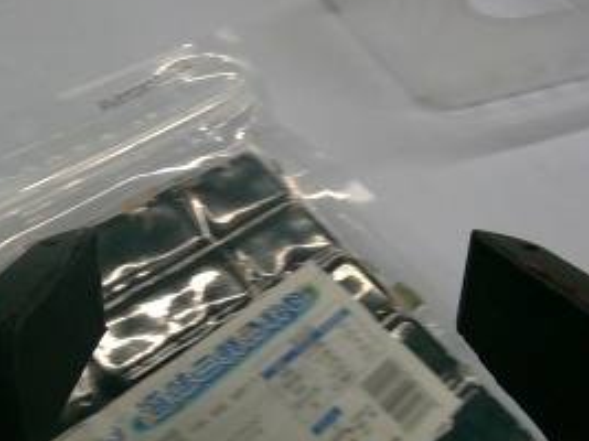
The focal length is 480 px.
distance from camera to point (362, 334) (m): 0.14
range to point (40, 113) (m): 0.20
deeper of point (455, 228) and point (437, 135): point (437, 135)
Euclidean distance point (437, 135) to point (581, 177) (m): 0.06
point (581, 177) range from camera (m): 0.23
